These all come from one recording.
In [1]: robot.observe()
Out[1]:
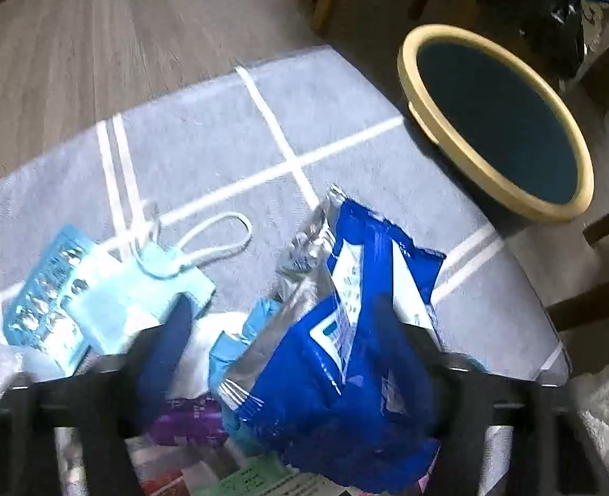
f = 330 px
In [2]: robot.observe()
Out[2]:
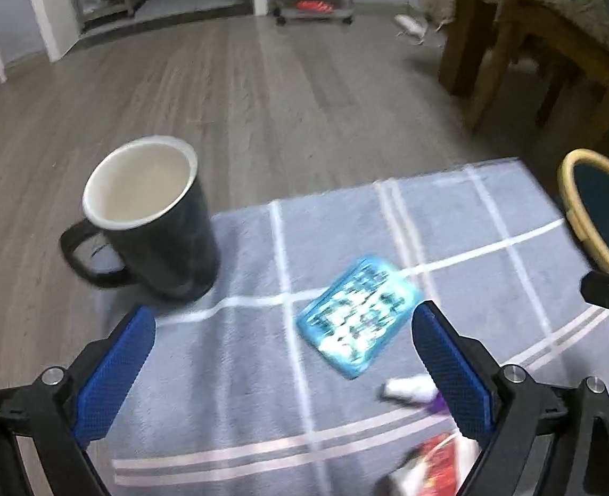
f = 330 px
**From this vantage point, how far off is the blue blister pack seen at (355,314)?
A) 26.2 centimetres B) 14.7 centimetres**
A

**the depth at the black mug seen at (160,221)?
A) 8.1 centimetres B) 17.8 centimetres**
B

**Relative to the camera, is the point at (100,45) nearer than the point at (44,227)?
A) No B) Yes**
A

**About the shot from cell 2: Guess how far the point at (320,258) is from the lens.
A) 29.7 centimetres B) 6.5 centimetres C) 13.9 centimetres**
A

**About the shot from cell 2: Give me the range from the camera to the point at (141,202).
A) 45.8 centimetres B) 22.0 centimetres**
B

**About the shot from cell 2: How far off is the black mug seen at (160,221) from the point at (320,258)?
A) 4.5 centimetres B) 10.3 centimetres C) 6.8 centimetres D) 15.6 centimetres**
D

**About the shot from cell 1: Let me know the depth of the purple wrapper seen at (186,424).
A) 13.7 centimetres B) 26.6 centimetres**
A

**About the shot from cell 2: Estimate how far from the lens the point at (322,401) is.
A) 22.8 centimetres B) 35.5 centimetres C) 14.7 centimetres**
A

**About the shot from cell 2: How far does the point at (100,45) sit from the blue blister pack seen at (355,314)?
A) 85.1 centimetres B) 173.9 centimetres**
B

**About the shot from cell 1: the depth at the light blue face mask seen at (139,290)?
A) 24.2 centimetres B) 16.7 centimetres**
B

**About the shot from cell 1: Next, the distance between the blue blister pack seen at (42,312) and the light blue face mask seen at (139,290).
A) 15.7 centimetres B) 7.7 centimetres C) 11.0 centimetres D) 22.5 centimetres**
B

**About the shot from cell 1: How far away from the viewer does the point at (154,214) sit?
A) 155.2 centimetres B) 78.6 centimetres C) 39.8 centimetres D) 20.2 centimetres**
D

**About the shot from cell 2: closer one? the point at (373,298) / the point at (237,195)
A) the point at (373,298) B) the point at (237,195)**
A

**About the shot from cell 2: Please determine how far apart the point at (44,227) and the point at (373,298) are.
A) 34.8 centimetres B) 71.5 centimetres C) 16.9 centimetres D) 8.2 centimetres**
B

